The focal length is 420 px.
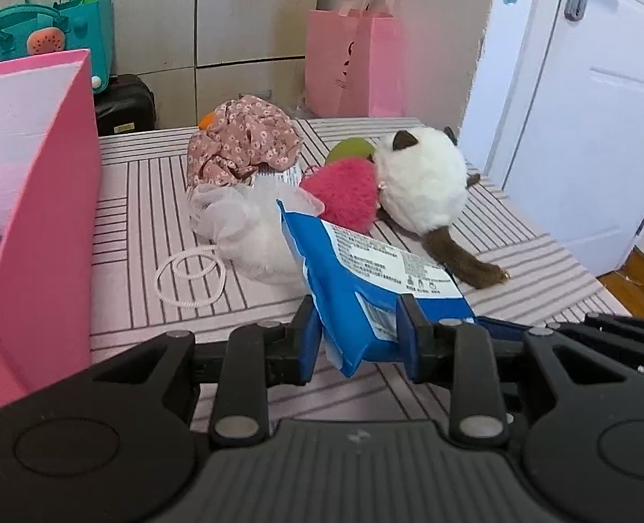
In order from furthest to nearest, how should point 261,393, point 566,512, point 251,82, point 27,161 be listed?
point 251,82 → point 27,161 → point 261,393 → point 566,512

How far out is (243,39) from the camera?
39.20 inches

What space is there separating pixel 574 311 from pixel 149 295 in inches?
11.63

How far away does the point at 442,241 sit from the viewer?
29.5cm

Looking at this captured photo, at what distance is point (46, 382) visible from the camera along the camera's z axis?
0.127 meters

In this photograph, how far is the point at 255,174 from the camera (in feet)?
1.043

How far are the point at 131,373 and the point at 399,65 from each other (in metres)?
0.787

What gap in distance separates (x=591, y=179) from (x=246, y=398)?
1058mm

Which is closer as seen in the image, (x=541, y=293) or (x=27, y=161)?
(x=541, y=293)

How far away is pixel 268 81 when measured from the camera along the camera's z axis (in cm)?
111.8

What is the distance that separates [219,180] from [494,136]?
0.572 meters

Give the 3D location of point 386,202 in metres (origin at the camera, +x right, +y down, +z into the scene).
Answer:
(0.048, -0.044, 0.305)

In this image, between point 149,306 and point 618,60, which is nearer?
point 149,306

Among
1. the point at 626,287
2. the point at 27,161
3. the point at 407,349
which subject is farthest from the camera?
the point at 626,287

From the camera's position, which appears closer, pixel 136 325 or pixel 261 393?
pixel 261 393

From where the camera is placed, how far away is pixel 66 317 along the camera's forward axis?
17.1 cm

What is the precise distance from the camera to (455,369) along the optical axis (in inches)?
3.38

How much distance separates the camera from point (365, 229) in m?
0.302

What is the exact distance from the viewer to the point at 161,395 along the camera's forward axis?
0.231 feet

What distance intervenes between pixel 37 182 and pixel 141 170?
210 mm

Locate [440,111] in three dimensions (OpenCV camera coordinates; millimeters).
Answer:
(210, -266, 687)

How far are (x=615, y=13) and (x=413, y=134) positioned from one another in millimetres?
677

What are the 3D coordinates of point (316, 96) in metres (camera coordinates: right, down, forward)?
(-0.016, -0.395, 0.947)
